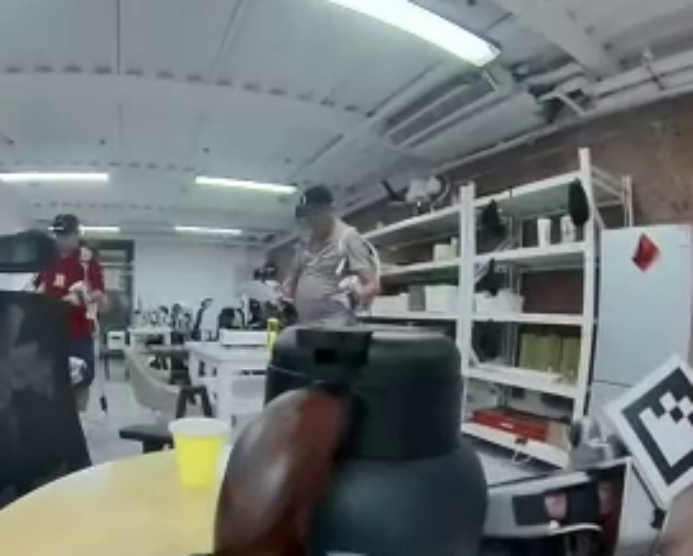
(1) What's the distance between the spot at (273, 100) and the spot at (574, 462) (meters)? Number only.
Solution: 3.70
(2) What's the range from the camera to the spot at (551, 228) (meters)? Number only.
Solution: 2.63
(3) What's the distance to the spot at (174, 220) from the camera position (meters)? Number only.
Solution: 5.04
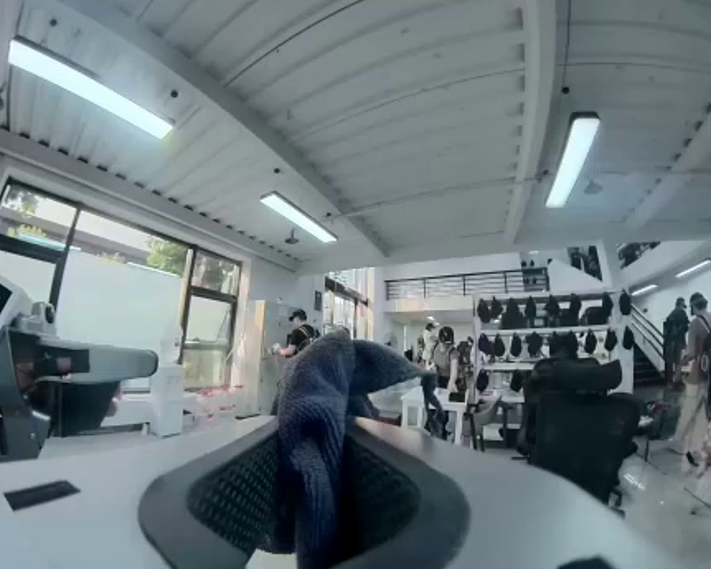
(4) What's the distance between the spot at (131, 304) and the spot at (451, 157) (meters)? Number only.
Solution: 4.08
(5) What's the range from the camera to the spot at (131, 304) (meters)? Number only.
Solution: 2.45
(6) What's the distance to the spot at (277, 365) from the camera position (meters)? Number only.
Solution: 3.71
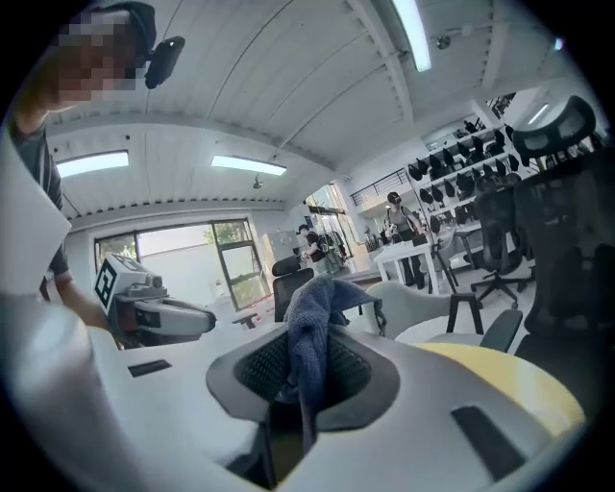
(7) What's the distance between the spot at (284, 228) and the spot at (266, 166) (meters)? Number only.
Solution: 2.35
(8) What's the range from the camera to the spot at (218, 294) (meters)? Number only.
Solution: 2.33
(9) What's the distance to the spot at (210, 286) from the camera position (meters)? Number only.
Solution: 2.32
